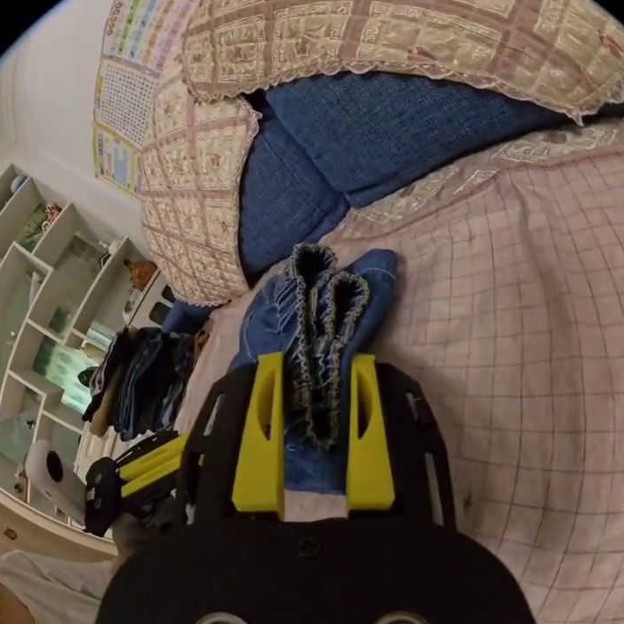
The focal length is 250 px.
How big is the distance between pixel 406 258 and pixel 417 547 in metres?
0.286

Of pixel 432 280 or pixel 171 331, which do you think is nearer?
pixel 432 280

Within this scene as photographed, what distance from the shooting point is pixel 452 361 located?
0.559 feet

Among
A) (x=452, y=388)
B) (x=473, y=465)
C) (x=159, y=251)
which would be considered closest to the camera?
(x=473, y=465)

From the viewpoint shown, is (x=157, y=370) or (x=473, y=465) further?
(x=157, y=370)

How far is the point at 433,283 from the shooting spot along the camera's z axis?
0.229 meters

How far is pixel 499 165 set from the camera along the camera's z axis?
24.1cm

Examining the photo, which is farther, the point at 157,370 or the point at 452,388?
the point at 157,370

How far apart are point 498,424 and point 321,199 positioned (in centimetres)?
53.8

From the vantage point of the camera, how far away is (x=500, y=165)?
240mm

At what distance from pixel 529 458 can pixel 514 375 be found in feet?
0.184

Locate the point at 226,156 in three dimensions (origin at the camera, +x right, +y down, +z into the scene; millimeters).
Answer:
(-207, -380, 524)

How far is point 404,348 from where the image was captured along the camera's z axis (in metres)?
0.216

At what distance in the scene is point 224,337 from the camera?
758mm

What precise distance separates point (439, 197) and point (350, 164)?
7.03 inches

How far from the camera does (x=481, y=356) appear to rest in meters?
0.153

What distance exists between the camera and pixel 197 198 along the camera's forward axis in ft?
2.151

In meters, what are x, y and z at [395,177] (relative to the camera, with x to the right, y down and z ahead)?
(0.137, -0.237, 0.387)

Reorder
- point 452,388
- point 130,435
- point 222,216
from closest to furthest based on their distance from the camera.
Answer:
point 452,388
point 222,216
point 130,435

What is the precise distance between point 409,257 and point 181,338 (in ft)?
3.422

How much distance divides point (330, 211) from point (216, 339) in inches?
22.52

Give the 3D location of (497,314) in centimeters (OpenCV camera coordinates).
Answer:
(14.3, -0.4, 15.9)

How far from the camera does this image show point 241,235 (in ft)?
2.130
